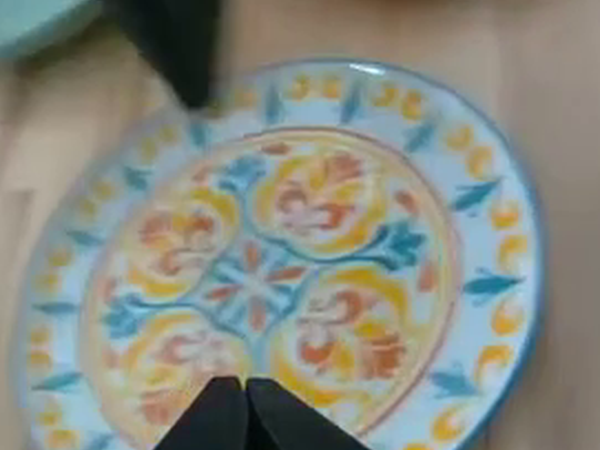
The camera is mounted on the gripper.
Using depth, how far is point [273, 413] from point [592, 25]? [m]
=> 0.258
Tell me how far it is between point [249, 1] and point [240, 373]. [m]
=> 0.205
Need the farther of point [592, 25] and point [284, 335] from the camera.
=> point [592, 25]
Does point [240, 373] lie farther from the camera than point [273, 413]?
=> Yes.
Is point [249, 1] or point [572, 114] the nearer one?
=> point [572, 114]
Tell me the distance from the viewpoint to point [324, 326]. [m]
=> 0.254
